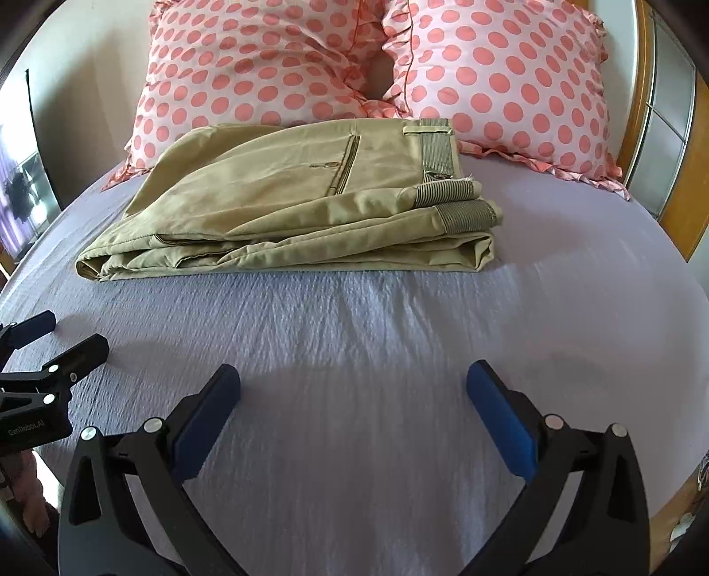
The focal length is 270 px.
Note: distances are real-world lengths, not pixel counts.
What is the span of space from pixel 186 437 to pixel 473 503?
0.104 metres

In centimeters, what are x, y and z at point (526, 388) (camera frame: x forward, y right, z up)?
(10.3, 8.1, -4.7)

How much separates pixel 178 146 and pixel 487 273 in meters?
0.336

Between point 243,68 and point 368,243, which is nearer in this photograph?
point 368,243

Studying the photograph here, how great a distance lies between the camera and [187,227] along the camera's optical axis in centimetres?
13.3

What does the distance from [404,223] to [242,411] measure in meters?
0.116

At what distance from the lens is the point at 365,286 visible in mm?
149

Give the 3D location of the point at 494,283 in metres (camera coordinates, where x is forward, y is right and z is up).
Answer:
(0.149, 0.084, 0.003)

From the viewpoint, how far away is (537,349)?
11.6 centimetres

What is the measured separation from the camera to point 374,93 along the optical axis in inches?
15.43

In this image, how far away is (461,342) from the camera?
12.1cm

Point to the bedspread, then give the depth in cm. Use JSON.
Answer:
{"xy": [377, 355], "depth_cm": 11.9}

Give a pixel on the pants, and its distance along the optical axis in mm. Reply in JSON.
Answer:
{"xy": [288, 208], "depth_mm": 139}

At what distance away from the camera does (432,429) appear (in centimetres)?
9.5

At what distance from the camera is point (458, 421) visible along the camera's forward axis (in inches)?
3.82

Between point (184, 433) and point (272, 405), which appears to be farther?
point (272, 405)

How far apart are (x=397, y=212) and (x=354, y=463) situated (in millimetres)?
119

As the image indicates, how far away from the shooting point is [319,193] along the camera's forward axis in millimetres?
177
